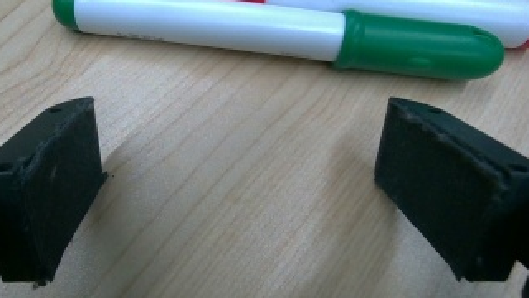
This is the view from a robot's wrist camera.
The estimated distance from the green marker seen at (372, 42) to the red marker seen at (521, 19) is 5 centimeters.
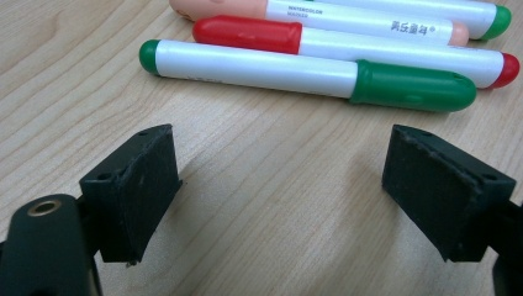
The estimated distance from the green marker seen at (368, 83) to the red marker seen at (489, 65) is 5 centimeters.
